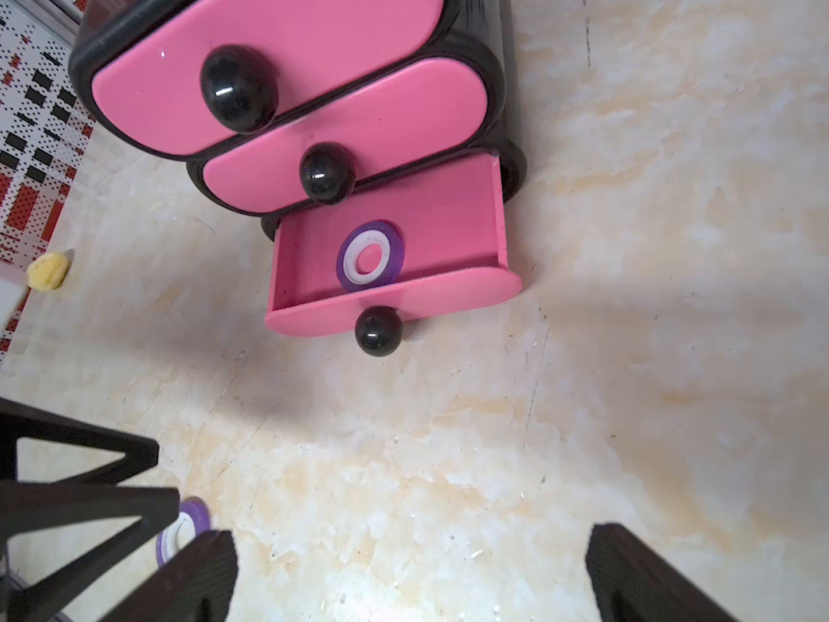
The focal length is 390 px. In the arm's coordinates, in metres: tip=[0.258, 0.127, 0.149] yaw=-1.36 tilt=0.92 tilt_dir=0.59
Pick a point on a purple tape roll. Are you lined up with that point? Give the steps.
Purple tape roll: pixel (378, 233)
Spot straight below the gripper: (519, 525)
Gap right in the picture: about -0.077 m
Gap up in the picture: about 0.183 m
Picture right, in the arm's axes = (cos(yaw), sin(yaw)) = (cos(-1.36), sin(-1.36)) = (0.209, -0.978)
Picture up, in the arm's axes = (-sin(yaw), cos(yaw)) = (0.978, 0.209)
Move = gap right * picture right + gap up * picture up = -0.077 * (0.209, -0.978) + 0.183 * (0.978, 0.209) = (0.163, 0.114) m
New position = tip + move = (0.258, 0.127) + (0.163, 0.114) = (0.421, 0.241) m
Length of the move = sqrt(0.163^2 + 0.114^2) = 0.199 m
Lined up (within 0.02 m)? 0.199 >= 0.02, so no
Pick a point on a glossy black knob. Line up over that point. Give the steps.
Glossy black knob: pixel (237, 75)
Spot straight below the gripper: (519, 525)
Gap right in the picture: about -0.066 m
Gap up in the picture: about 0.163 m
Picture right, in the arm's axes = (cos(yaw), sin(yaw)) = (cos(-1.36), sin(-1.36)) = (0.209, -0.978)
Picture up, in the arm's axes = (-sin(yaw), cos(yaw)) = (0.978, 0.209)
Move = gap right * picture right + gap up * picture up = -0.066 * (0.209, -0.978) + 0.163 * (0.978, 0.209) = (0.146, 0.099) m
New position = tip + move = (0.258, 0.127) + (0.146, 0.099) = (0.404, 0.226) m
Length of the move = sqrt(0.146^2 + 0.099^2) = 0.176 m
Lined up already (within 0.02 m)? 0.176 >= 0.02, so no
